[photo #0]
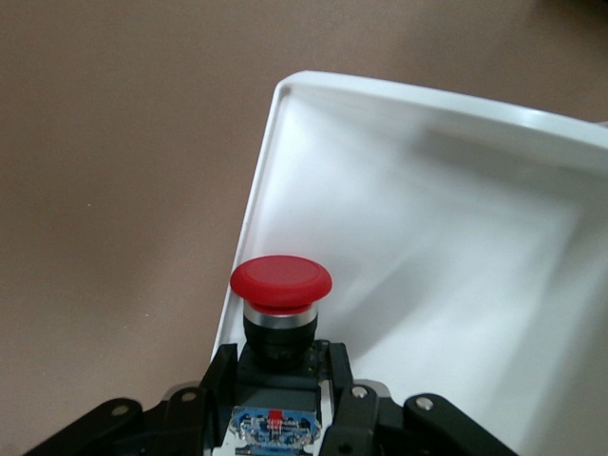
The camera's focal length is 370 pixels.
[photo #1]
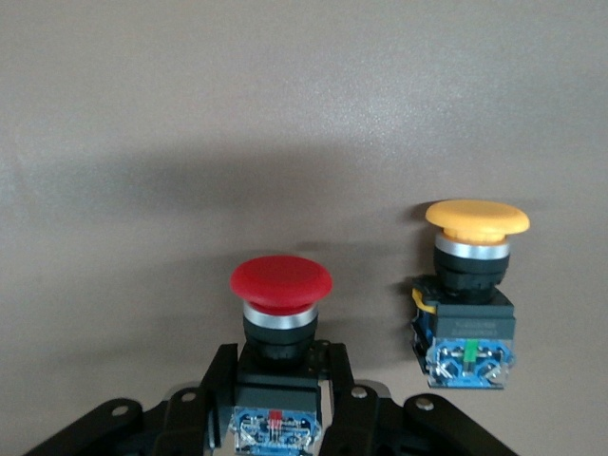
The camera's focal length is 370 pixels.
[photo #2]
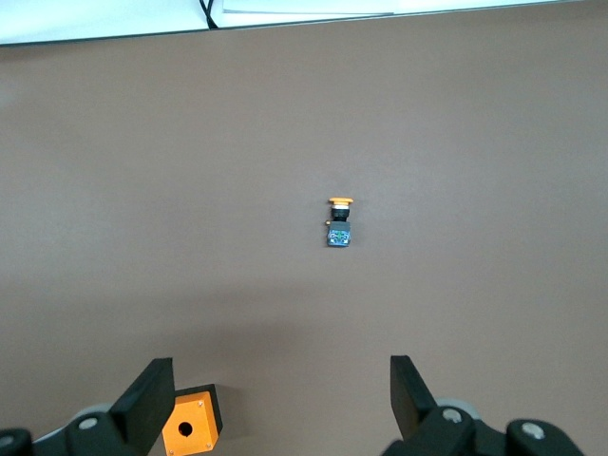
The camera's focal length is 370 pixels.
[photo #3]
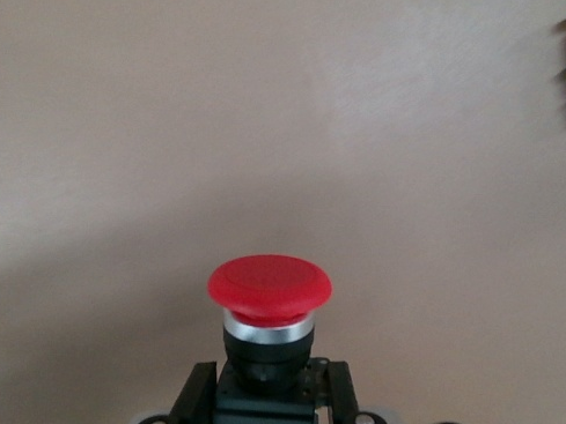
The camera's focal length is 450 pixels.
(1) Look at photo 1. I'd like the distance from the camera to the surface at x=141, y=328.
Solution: 7.1in.
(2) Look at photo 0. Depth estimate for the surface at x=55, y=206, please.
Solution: 12.0in.
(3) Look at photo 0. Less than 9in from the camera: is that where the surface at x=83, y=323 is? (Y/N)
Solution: N.
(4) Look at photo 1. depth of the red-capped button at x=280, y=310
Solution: 5.2in.
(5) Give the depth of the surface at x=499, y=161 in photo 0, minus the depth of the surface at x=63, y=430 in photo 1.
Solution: 2.0in.
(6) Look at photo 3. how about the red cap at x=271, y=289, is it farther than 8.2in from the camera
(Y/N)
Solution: N.
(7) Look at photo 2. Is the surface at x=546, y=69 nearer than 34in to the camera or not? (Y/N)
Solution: Y.
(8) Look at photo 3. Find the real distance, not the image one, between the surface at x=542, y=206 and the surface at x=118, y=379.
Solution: 15.0in.
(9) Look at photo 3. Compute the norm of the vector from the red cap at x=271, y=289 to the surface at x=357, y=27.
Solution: 10.3in.
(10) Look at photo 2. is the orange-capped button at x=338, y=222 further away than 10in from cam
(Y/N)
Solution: Y.
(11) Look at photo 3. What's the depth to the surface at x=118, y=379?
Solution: 15.4in.
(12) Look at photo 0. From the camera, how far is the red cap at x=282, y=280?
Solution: 5.3in.
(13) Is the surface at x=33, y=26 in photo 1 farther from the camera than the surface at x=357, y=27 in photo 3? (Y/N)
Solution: N.
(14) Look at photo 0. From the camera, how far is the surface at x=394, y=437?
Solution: 4.1in.
